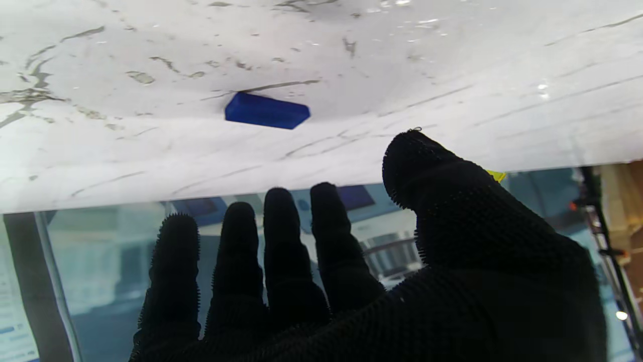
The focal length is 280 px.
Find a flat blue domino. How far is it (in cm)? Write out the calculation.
Position in the image: (265, 110)
Opposite edges: (227, 105), (308, 117)
Span in pixels = sqrt((308 - 227)**2 + (117 - 105)**2) = 82 px
True span ~ 4.4 cm
Distance = focal length * true span / span in pixels = 280 * 4.4 / 82 = 15.0 cm
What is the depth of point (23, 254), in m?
0.391
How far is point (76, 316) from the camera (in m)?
0.390
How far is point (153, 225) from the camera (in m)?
0.467
